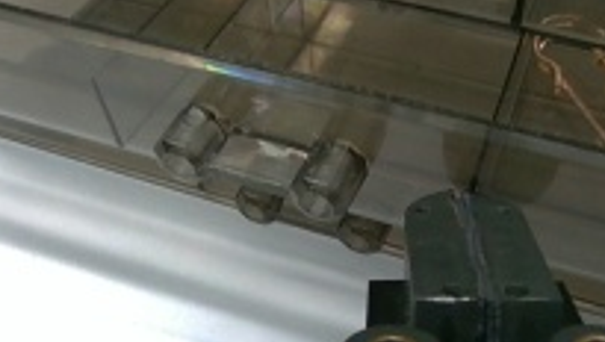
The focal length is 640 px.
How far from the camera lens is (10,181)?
18.8 centimetres

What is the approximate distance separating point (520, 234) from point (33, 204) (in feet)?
0.456

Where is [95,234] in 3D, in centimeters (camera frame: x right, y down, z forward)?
(-5.1, 1.6, 17.3)

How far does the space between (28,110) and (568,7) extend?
0.104 m

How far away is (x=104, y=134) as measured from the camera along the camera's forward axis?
13.1cm

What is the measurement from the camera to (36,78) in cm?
12.4

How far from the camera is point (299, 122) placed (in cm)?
10.0

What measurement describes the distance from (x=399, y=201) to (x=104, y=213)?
0.099 metres

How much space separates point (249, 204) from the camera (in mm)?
139

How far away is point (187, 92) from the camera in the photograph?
0.106 m

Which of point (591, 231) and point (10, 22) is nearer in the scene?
point (591, 231)

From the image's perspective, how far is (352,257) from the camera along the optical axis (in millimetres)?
159

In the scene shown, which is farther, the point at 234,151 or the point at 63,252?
the point at 63,252

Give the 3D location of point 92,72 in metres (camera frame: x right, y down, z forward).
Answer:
(-0.034, -0.016, 0.114)

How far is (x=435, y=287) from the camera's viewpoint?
0.076m

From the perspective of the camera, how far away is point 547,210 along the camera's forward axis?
0.089 meters

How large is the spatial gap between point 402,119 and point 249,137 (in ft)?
0.088

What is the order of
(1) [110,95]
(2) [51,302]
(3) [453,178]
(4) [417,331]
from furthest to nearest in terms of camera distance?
(2) [51,302], (1) [110,95], (3) [453,178], (4) [417,331]

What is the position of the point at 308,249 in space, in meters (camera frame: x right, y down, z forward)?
(0.002, 0.020, 0.162)

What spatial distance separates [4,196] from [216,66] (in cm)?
11.1

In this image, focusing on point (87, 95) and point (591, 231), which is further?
point (87, 95)

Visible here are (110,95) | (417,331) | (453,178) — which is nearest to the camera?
(417,331)
